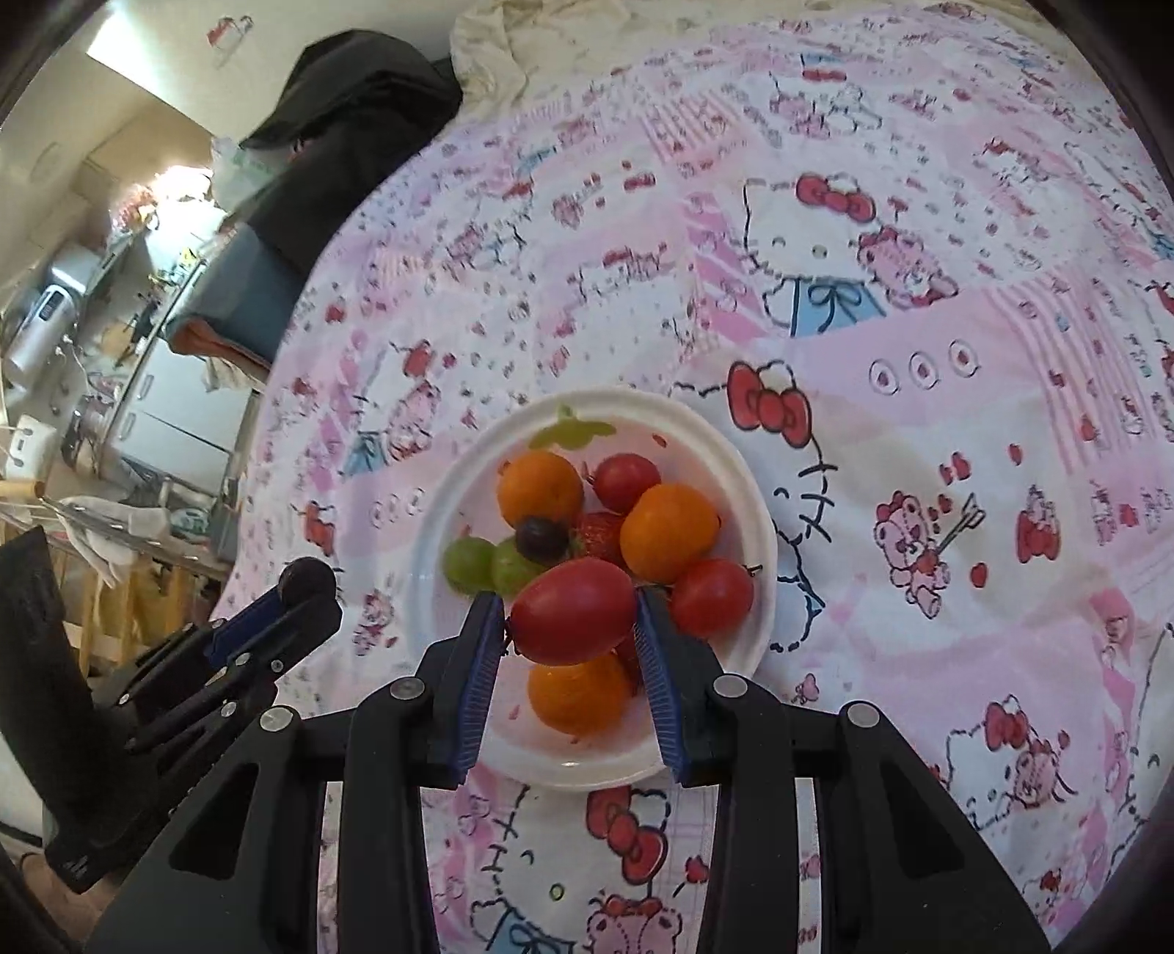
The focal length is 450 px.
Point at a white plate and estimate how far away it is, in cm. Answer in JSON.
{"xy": [654, 425], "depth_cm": 21.7}
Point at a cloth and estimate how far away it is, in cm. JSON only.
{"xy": [792, 147], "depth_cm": 22.4}
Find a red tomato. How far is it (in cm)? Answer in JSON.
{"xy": [569, 617], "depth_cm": 11.5}
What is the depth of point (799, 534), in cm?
17.3
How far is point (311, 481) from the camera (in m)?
0.332
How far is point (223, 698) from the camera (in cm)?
10.4
